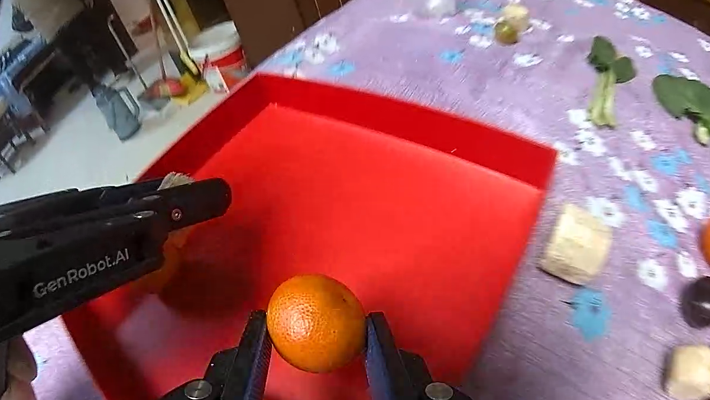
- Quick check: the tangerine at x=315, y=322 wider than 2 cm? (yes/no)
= yes
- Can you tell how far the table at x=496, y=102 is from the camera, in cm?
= 23.6
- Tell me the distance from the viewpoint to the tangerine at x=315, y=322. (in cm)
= 10.5
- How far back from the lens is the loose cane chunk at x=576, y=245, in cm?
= 13.3
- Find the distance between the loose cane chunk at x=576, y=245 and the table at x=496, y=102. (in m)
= 0.146
